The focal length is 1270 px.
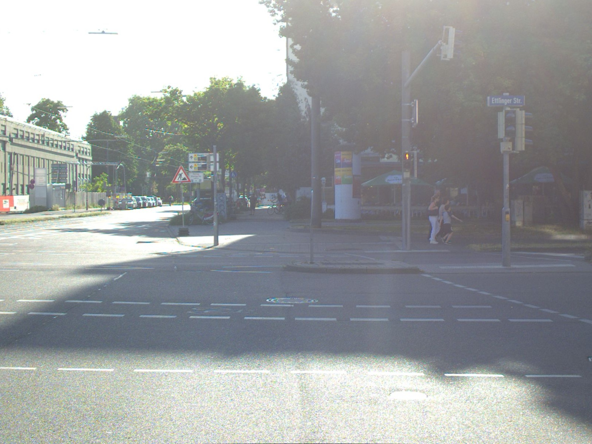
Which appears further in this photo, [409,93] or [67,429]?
[409,93]

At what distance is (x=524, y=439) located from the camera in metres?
8.47

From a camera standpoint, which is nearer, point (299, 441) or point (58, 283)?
point (299, 441)

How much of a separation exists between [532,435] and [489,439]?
14.9 inches

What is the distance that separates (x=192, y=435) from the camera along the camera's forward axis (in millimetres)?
8416

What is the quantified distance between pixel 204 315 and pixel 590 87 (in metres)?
28.9

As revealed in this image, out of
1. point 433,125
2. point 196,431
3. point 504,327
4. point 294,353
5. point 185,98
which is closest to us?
point 196,431

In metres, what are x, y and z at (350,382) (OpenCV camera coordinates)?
(0.47, 1.38, 10.98)

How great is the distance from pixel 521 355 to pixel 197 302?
261 inches

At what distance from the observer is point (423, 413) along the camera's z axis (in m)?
9.55

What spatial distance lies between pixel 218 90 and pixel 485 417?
70966 millimetres

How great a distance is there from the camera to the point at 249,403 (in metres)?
9.73

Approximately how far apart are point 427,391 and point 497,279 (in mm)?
12460

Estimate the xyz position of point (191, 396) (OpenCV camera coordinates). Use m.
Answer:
(-0.83, 1.38, 10.05)

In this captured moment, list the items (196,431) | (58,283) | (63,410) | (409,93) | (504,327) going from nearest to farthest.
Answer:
(196,431) < (63,410) < (504,327) < (58,283) < (409,93)

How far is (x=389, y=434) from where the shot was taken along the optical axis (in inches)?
343

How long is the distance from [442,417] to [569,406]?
1196 millimetres

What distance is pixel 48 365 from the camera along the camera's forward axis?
11722mm

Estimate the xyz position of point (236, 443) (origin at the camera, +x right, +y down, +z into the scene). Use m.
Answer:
(-0.38, 1.42, 8.23)

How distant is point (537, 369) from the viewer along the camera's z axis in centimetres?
1201

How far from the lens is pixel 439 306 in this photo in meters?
18.4

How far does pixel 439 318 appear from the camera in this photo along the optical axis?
16.8 m

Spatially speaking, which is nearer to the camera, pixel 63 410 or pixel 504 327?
pixel 63 410
